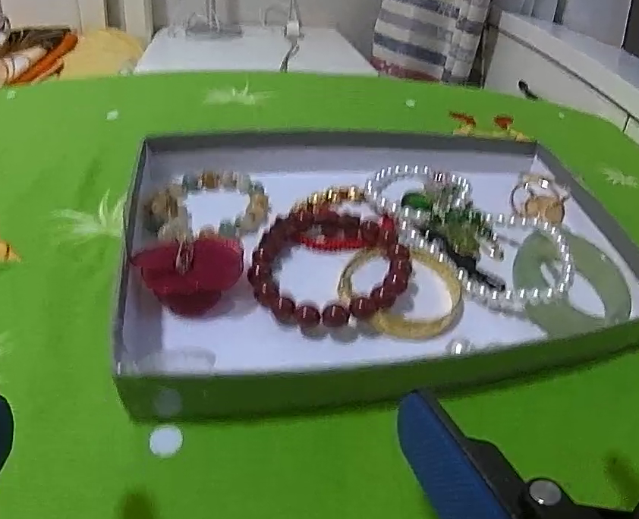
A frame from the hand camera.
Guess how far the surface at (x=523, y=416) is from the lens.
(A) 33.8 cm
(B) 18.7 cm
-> (B) 18.7 cm
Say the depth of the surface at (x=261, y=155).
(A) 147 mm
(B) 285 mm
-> (B) 285 mm
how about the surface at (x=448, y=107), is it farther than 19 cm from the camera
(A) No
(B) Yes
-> (B) Yes
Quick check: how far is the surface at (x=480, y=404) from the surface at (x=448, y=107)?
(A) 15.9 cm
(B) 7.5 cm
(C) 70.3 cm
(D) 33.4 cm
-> (D) 33.4 cm
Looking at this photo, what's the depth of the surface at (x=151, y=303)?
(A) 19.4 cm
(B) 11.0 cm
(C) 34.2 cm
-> (A) 19.4 cm
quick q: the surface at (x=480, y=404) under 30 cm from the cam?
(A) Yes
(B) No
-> (A) Yes
